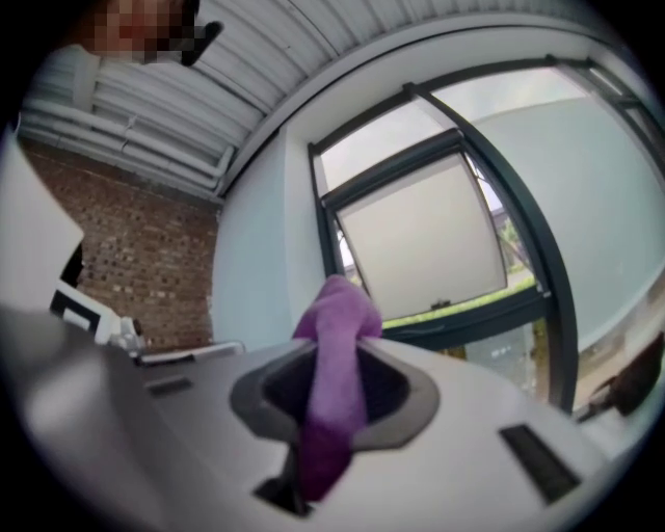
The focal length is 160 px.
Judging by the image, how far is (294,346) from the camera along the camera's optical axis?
0.085 metres

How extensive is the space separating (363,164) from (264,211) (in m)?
0.691

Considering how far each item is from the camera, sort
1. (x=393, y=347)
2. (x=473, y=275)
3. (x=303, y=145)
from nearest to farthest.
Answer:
(x=393, y=347)
(x=473, y=275)
(x=303, y=145)

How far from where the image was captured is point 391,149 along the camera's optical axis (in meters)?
0.826

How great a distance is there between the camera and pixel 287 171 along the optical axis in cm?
75.0

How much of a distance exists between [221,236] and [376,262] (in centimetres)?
130.0

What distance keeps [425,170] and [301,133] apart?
0.973 metres

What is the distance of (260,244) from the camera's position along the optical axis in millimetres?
716

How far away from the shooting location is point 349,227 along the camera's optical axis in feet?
3.069

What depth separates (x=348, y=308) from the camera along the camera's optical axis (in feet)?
0.354

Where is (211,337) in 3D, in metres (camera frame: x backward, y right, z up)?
(-1.009, -1.009, -0.606)

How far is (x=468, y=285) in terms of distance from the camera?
686 mm

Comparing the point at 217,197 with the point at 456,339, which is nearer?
the point at 456,339

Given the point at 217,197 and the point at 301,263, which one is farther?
the point at 217,197

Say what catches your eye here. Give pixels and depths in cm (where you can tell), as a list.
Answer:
- purple cloth [337, 307]: 10.7 cm
- window glass [426, 249]

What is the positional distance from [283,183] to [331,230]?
344mm

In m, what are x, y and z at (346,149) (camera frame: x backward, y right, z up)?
(-1.022, 0.082, 0.852)

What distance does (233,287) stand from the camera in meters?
0.841
